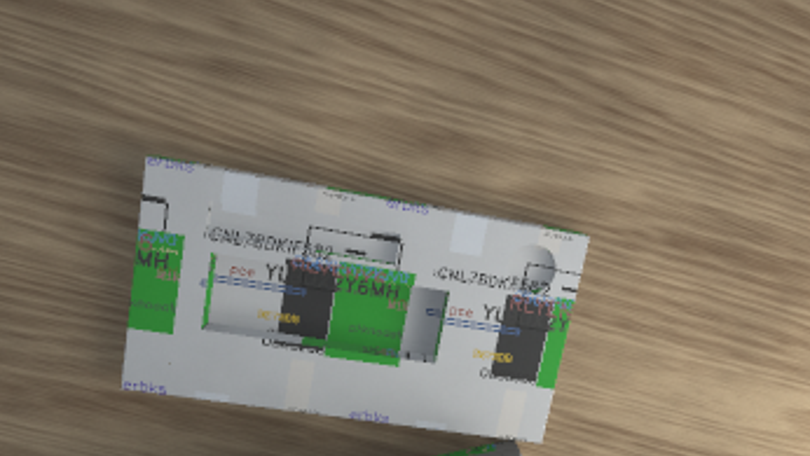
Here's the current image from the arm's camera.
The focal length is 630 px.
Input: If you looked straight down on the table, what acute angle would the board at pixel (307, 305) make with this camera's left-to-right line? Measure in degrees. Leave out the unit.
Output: 10
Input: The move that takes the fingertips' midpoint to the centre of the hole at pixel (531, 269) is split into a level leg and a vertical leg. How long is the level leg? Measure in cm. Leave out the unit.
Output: 5.9
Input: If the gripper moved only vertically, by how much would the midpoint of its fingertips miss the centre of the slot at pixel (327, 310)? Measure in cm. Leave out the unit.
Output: 4.1
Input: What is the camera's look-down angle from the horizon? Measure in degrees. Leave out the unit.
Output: 81
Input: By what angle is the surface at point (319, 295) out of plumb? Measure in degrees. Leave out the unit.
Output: 90
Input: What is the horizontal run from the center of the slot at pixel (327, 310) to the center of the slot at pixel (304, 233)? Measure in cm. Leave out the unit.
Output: 3.7
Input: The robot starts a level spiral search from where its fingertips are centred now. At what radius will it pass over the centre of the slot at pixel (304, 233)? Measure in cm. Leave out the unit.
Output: 6.4
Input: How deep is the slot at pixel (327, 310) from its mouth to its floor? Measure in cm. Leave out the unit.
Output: 1.1
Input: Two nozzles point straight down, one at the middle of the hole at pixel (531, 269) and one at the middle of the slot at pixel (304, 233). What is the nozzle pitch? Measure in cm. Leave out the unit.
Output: 10.7
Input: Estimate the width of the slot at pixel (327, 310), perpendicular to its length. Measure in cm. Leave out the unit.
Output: 3.6
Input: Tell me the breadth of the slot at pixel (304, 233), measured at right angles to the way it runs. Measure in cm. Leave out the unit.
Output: 1.5
